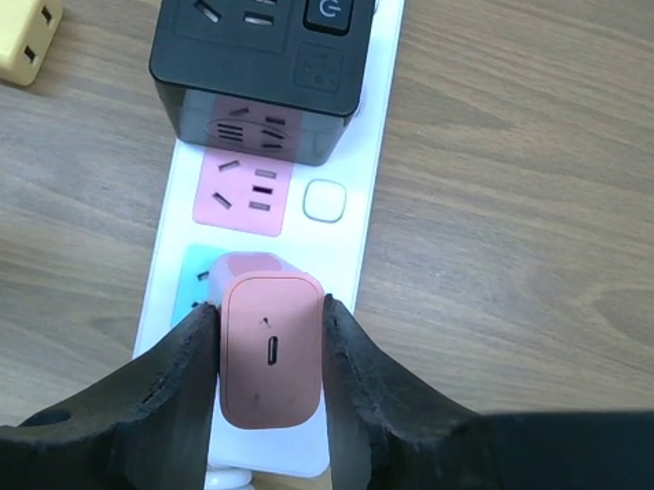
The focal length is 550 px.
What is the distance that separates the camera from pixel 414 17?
0.821 ft

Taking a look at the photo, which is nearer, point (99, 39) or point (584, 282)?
point (99, 39)

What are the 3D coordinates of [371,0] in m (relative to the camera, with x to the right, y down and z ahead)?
(0.012, -0.069, 0.154)

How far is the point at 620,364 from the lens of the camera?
0.249 m

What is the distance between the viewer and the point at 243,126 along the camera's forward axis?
170 millimetres

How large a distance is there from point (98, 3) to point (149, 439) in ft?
0.708

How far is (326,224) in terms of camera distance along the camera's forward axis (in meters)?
0.206

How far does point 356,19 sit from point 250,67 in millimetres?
33

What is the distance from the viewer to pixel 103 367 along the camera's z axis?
0.218 m

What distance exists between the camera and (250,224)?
20.1cm

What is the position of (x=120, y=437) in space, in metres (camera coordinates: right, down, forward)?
(-0.026, 0.024, 0.066)

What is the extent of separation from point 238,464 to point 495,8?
8.95 inches

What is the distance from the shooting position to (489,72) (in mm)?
253

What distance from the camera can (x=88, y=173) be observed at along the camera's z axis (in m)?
0.223

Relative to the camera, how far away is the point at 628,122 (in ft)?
0.855

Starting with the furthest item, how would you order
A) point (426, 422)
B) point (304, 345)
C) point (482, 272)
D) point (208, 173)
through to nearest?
point (482, 272) > point (208, 173) > point (304, 345) > point (426, 422)

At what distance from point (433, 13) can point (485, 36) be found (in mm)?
26

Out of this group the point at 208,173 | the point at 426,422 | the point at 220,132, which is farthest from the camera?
the point at 208,173

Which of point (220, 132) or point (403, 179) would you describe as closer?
point (220, 132)

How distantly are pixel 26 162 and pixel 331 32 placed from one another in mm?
147

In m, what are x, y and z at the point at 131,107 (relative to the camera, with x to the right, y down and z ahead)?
(-0.084, -0.059, 0.228)

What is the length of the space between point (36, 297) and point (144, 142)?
7.9 centimetres

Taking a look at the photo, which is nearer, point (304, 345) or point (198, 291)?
point (304, 345)
